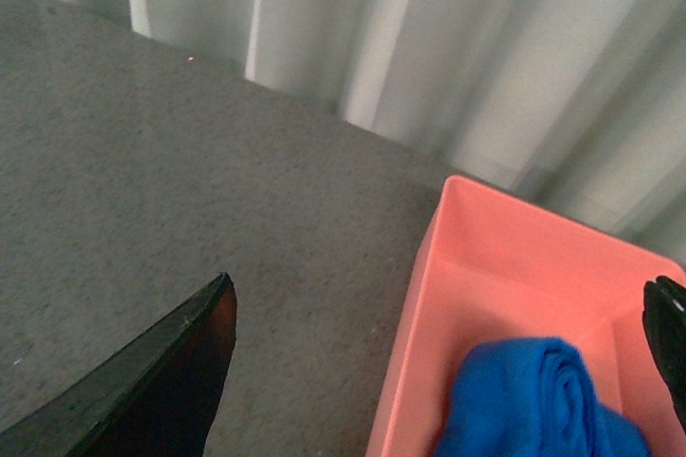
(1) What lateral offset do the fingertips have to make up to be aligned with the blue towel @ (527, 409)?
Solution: Right: 3.3 in.
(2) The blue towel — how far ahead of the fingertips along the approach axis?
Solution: Roughly 5.1 in.
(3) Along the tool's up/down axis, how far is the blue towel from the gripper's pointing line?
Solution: Down: 9.0 in.
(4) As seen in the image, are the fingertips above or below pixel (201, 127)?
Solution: Below.
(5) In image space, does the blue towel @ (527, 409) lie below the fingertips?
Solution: Yes.
